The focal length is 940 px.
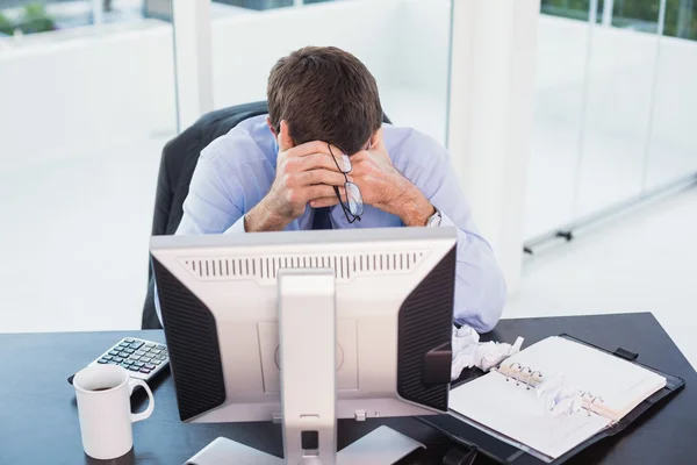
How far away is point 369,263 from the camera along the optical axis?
4.20ft

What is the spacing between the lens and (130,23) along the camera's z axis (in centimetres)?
289

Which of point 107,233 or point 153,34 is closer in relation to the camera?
point 153,34

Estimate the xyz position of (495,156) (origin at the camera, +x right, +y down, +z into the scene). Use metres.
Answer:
(0.54, -0.28, 3.45)

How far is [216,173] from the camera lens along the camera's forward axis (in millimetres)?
1924

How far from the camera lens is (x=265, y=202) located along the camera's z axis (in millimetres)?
1705

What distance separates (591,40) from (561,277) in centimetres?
99

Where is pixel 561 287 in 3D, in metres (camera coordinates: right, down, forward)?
(0.84, 0.22, 3.73)

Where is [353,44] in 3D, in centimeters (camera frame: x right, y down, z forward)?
(2, -66, 329)

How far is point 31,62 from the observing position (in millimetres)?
2898

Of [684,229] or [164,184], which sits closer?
[164,184]

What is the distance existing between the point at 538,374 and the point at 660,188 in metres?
3.39

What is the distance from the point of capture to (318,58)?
5.76 ft

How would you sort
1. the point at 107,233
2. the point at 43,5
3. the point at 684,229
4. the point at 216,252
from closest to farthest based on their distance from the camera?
the point at 216,252 < the point at 43,5 < the point at 107,233 < the point at 684,229

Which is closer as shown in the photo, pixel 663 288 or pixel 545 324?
pixel 545 324

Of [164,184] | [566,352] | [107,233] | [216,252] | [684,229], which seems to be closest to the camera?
[216,252]

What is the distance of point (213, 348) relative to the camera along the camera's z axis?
1324 mm

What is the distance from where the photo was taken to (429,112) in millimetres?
3598

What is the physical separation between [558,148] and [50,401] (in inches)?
112

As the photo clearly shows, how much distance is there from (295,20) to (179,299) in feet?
6.27

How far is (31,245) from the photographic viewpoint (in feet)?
11.3

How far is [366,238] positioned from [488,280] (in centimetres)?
59

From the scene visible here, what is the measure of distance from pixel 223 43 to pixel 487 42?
3.29 feet
